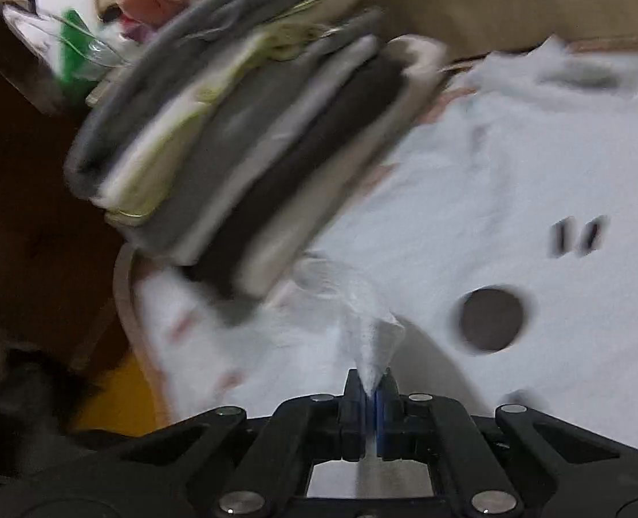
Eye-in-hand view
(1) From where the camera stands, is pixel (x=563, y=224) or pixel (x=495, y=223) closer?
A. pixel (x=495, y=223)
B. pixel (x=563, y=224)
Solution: B
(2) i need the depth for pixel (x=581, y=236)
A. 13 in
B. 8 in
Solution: B
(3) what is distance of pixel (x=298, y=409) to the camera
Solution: 4 in
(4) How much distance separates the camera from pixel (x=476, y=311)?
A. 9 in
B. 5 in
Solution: A
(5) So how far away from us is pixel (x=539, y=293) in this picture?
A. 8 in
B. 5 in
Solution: A
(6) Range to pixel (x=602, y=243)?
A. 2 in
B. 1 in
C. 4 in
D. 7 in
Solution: D
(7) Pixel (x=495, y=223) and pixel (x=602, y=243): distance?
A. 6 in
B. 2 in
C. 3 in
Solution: C
